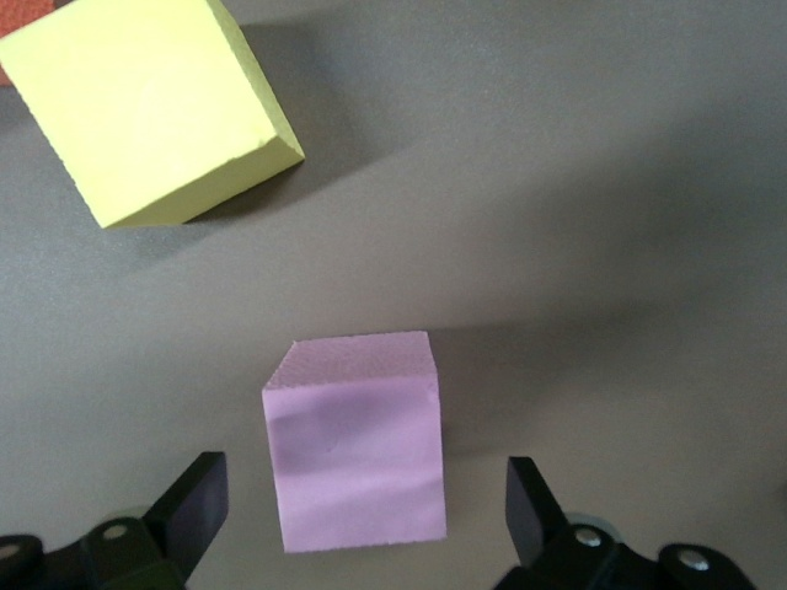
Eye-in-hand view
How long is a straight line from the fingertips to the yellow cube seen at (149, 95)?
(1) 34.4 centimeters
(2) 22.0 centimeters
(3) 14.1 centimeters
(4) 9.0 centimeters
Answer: 3
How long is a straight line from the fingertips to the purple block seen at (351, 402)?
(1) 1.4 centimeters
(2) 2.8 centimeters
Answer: 2
